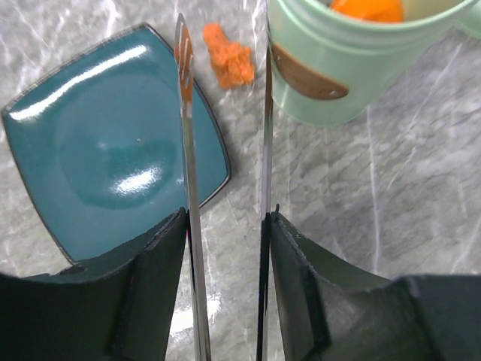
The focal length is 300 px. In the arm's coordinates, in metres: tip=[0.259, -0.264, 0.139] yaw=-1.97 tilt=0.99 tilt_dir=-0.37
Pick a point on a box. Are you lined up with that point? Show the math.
Box: at (331, 75)
Going straight down, the gripper lands at: (240, 216)
Error right in the image ~ 0.057 m
Error up in the image ~ 0.081 m
Image right, in the arm's axes = (cos(yaw), sin(yaw)) = (cos(-1.97), sin(-1.97)) = (-0.389, -0.921)
Image up, in the arm's axes = (-sin(yaw), cos(yaw)) = (0.921, -0.389)
Move = error right * image right + error up * image up = 0.057 * (-0.389, -0.921) + 0.081 * (0.921, -0.389) = (0.052, -0.084) m
Goal = tip + move = (0.259, -0.264) + (0.052, -0.084) = (0.311, -0.348) m
Length of the move = sqrt(0.052**2 + (-0.084)**2) = 0.099 m
Lined up (within 0.02 m)? 0.099 >= 0.02, so no
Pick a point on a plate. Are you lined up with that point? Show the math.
Plate: at (113, 150)
Going straight down, the gripper lands at: (240, 216)
Error right in the image ~ -0.119 m
Error up in the image ~ 0.059 m
Image right, in the arm's axes = (cos(yaw), sin(yaw)) = (cos(-1.97), sin(-1.97)) = (-0.389, -0.921)
Image up, in the arm's axes = (-sin(yaw), cos(yaw)) = (0.921, -0.389)
Move = error right * image right + error up * image up = -0.119 * (-0.389, -0.921) + 0.059 * (0.921, -0.389) = (0.101, 0.087) m
Goal = tip + move = (0.259, -0.264) + (0.101, 0.087) = (0.360, -0.177) m
Length of the move = sqrt(0.101**2 + 0.087**2) = 0.133 m
Lined up (within 0.02 m)? 0.133 >= 0.02, so no
